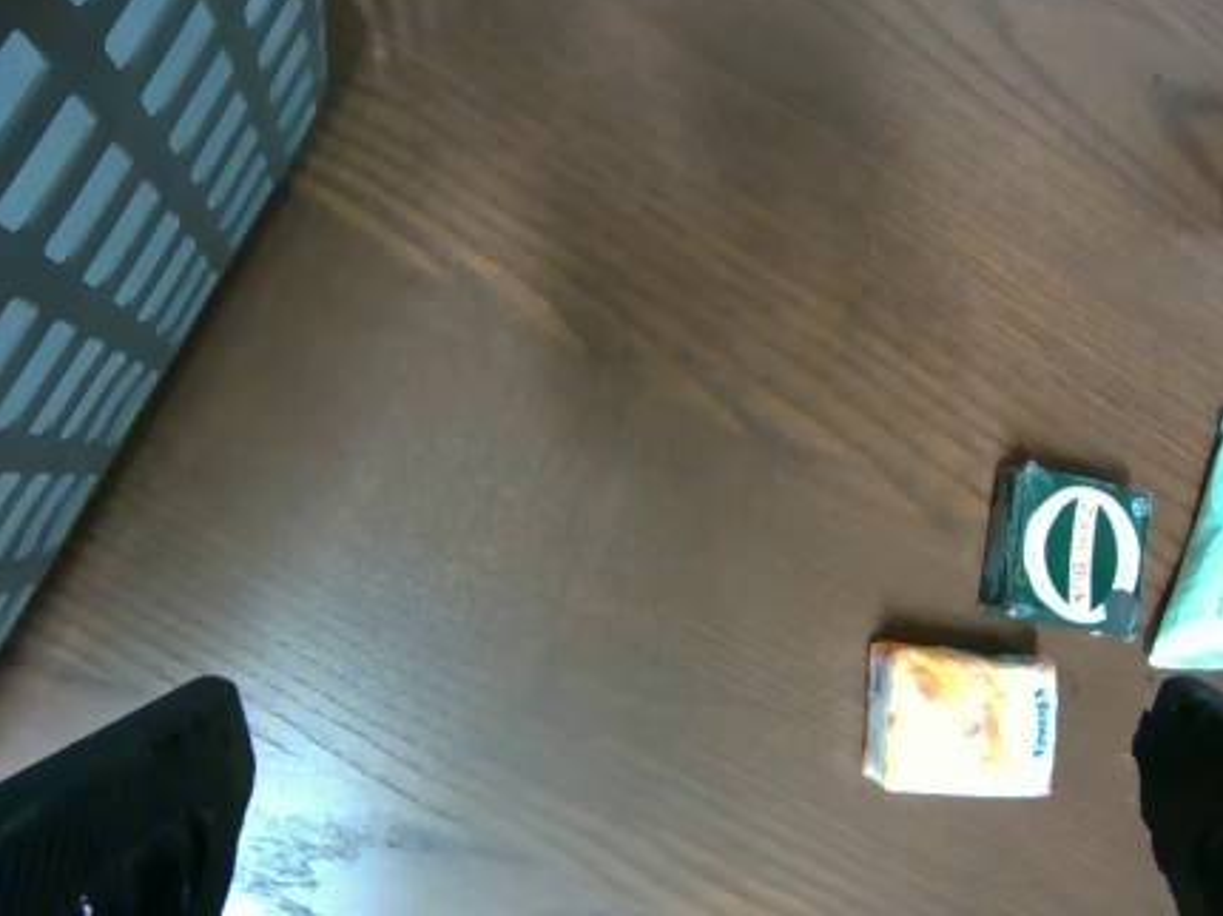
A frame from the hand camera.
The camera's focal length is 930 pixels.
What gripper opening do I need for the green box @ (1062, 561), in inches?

2.6 in.

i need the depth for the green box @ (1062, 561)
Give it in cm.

37.9 cm.

